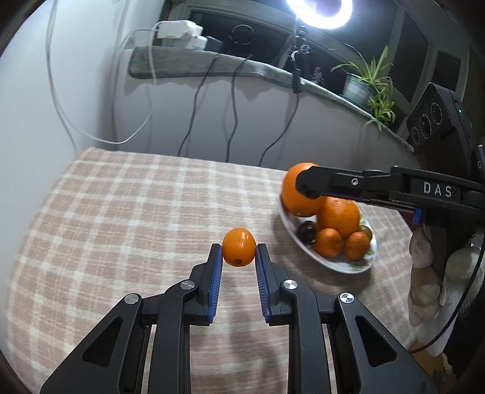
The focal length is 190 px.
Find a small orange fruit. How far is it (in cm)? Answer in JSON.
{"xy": [238, 242], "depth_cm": 11.8}
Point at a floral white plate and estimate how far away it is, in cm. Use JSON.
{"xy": [341, 264], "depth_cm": 20.0}
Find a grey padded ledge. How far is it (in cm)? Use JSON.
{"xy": [170, 62], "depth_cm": 31.8}
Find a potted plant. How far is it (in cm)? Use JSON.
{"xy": [369, 80], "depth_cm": 42.4}
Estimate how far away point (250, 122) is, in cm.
47.3
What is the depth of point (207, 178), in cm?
28.8
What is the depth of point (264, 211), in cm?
27.0
